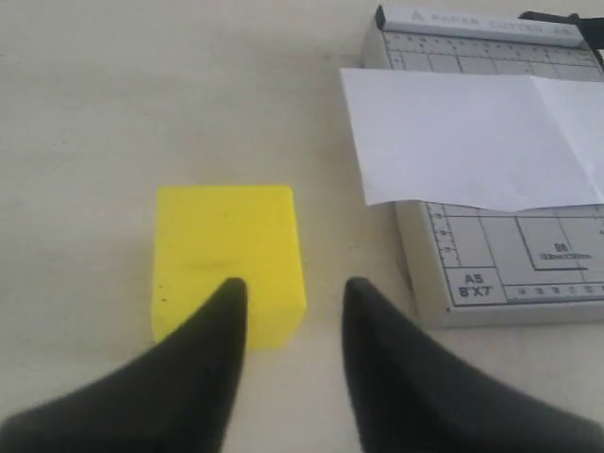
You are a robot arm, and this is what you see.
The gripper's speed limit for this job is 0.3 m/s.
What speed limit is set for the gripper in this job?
0.3 m/s
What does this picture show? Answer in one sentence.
A yellow block sits on a pale surface beside a paper cutter with a sheet of white paper on it, with two dark gripper fingers in the foreground.
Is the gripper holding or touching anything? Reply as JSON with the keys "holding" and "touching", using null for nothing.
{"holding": null, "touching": null}
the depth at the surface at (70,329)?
roughly 8.9 inches
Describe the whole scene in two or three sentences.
A plain yellow block rests on a light-coloured surface, to the left of a grey paper cutter marked with a grid and paper sizes. A creased sheet of white paper lies across the cutter. Two blurry dark gripper fingers reach in from the bottom of the view.
